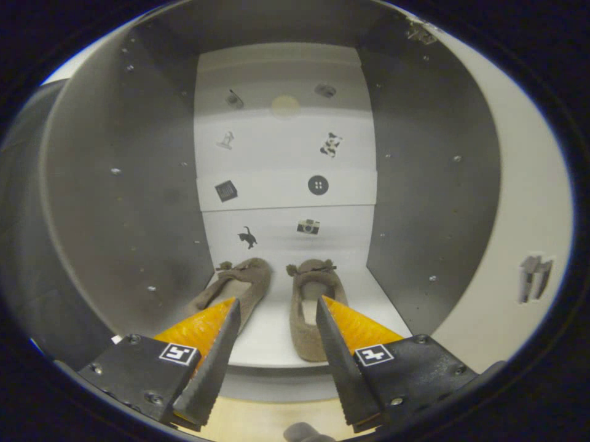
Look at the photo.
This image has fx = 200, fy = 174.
Input: Would you say the point at [362, 158] sits under 20 centimetres away from the camera?
Output: No
Input: Is the point at [267, 95] at a shallower depth than the point at [306, 361]?
Output: No
Input: Estimate how far from the lens the point at [311, 174] is. Give it in cm. Roughly is fine. Write numbers in words.
Output: Thirty-six centimetres
Input: Distance, the point at [362, 158] to the point at [306, 361] in cm? Roughly is fine. Write numbers in words.
Output: Forty centimetres
Input: How much distance separates the camera from the point at [333, 305] in cm? Roughly is fine. Write numbers in words.
Output: Thirteen centimetres
Input: What's the front-to-back distance from the point at [363, 341] to the point at [176, 318], relative to the camera in cm? Roughly is fine. Write numbers in words.
Output: Fourteen centimetres
